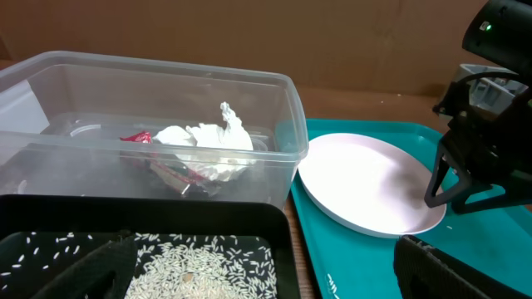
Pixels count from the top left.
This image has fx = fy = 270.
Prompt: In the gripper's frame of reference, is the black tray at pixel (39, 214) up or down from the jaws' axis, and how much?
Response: 8.6 cm down

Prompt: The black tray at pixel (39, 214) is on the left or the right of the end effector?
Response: left

